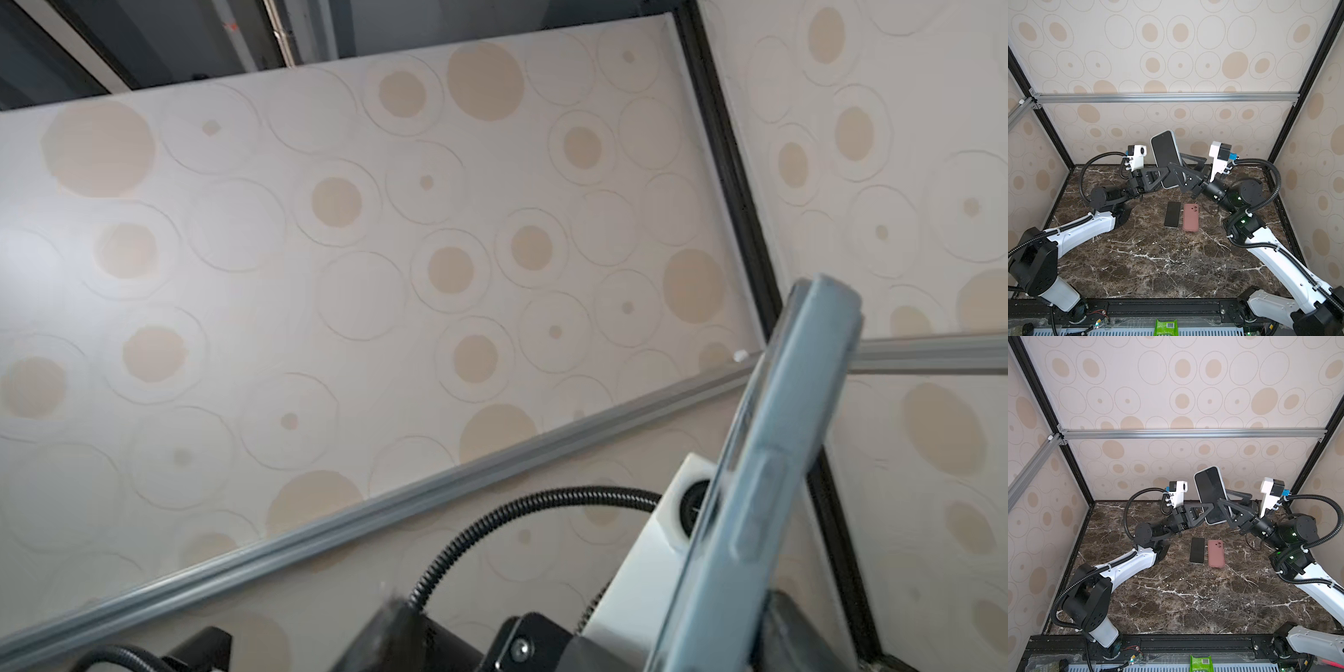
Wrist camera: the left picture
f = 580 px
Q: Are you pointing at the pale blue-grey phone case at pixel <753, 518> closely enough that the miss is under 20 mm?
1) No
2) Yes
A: 1
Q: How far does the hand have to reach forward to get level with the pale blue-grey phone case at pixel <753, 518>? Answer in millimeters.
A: 6 mm.
